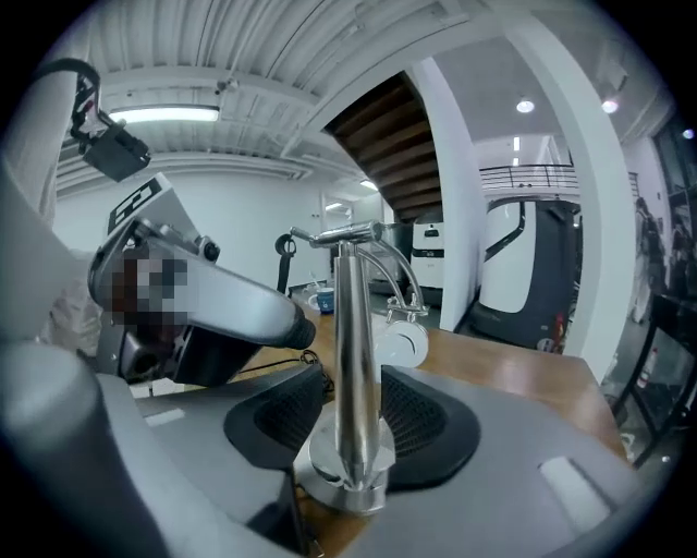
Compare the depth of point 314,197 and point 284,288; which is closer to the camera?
Point 284,288.

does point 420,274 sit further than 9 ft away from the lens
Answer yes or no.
No.

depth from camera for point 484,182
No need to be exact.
Approximately 13 ft.

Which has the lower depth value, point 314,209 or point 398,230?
Point 398,230.

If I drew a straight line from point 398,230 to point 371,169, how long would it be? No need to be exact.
Approximately 3 ft.

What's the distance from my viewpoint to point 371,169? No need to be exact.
Approximately 7 ft.

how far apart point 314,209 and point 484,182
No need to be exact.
Approximately 18 ft.

